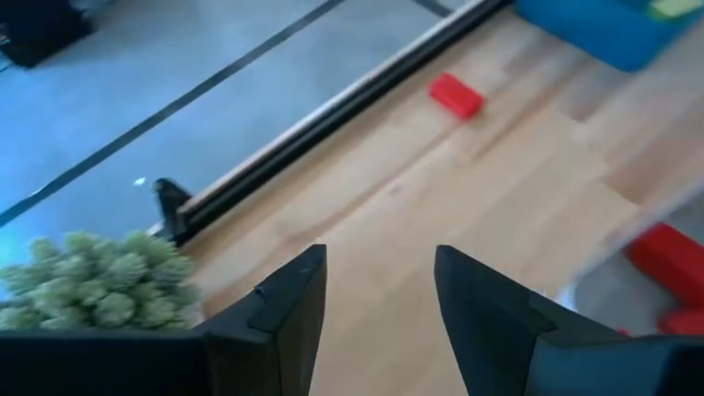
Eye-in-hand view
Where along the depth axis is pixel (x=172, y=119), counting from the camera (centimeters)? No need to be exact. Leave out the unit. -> 175
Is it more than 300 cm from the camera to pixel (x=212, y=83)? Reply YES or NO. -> NO
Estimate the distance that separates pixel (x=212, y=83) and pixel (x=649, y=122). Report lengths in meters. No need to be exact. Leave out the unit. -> 1.88
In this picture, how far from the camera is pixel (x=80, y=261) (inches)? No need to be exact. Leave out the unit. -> 10
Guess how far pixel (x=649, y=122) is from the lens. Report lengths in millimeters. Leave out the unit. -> 368
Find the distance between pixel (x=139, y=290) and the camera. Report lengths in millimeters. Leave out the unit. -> 237
